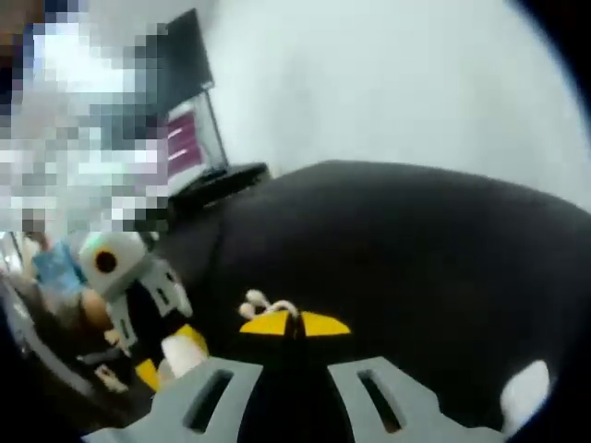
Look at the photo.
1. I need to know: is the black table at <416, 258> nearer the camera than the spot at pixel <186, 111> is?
yes
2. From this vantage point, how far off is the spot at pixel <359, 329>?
12.7 centimetres
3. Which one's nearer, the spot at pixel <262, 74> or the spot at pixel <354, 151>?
the spot at pixel <354, 151>
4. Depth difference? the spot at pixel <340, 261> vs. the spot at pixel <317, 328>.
12.0 centimetres
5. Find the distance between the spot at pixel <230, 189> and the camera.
122.2 centimetres
